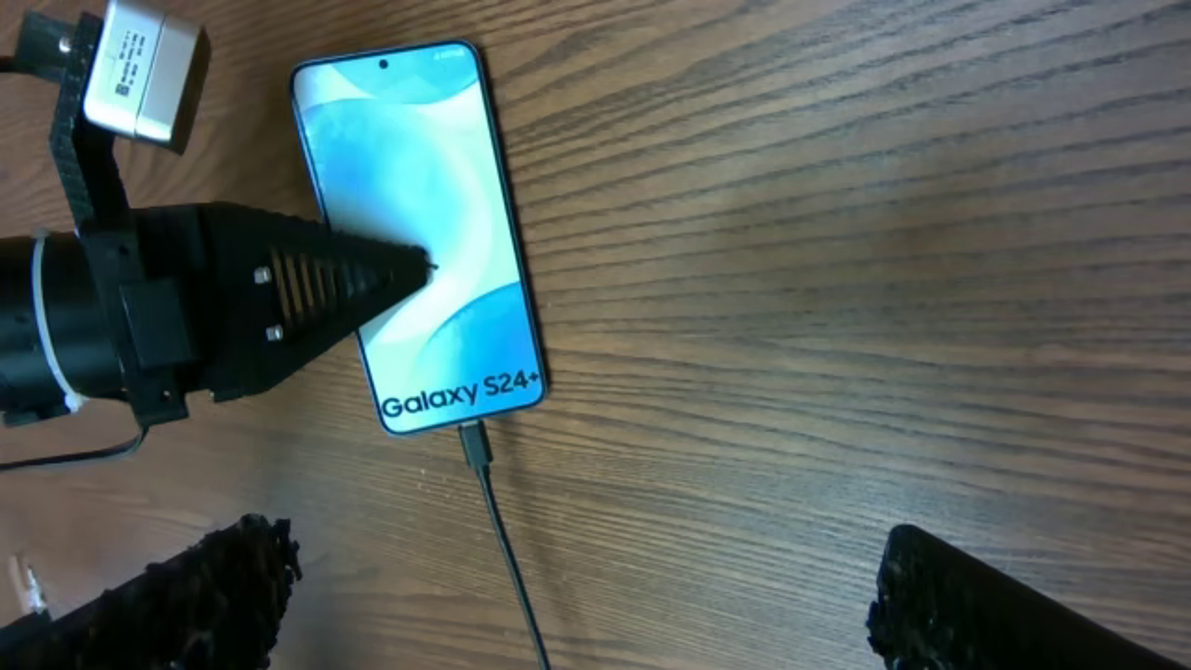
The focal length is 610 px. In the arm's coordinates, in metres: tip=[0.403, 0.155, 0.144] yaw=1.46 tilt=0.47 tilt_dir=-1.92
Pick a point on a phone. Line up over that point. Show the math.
Phone: pixel (395, 103)
Going straight down, the gripper lands at: (771, 312)
Error right in the image ≈ -0.148 m
Error up in the image ≈ 0.073 m
Image right, in the arm's axes = (cos(yaw), sin(yaw)) = (cos(1.46), sin(1.46)) = (0.111, 0.994)
Image up, in the arm's axes = (-sin(yaw), cos(yaw)) = (-0.994, 0.111)
Move = error right * image right + error up * image up = -0.148 * (0.111, 0.994) + 0.073 * (-0.994, 0.111) = (-0.089, -0.139) m
Goal = tip + move = (0.403, 0.155) + (-0.089, -0.139) = (0.314, 0.016) m
Length of the move = sqrt((-0.089)^2 + (-0.139)^2) = 0.165 m
Lined up already (within 0.02 m)? 0.165 >= 0.02, so no
